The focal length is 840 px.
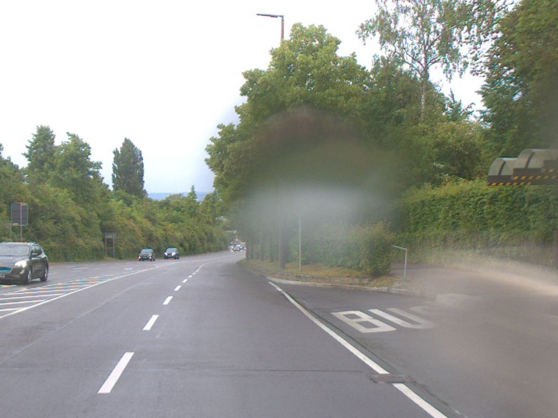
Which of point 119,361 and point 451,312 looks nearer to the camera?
point 119,361

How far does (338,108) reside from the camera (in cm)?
3390

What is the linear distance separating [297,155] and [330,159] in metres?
1.46

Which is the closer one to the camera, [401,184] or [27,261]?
[27,261]

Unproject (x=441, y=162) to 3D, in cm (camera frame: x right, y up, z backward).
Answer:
(768, 211, -4034)

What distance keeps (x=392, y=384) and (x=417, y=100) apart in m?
34.1

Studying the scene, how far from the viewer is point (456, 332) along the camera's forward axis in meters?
13.4

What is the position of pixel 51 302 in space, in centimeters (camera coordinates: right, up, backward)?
(-576, -226, -2079)

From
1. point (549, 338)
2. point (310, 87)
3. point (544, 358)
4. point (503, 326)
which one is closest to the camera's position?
point (544, 358)

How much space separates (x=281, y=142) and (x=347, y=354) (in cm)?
2419

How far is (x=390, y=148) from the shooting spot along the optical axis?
39.3 m

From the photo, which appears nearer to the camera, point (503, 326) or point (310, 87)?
point (503, 326)

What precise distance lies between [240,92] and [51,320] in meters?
20.7

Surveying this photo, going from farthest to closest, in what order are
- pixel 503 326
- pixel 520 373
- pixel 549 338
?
pixel 503 326
pixel 549 338
pixel 520 373

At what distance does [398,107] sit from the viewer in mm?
44530

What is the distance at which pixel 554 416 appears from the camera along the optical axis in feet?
23.6

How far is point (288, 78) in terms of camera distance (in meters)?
36.6

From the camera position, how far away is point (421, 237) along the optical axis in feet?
106

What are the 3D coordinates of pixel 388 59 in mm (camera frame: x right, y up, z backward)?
(5605, 7300, -43619)

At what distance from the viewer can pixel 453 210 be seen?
93.9 ft

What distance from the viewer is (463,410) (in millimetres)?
7666

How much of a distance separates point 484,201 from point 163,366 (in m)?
17.1

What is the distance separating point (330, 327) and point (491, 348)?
4.31m
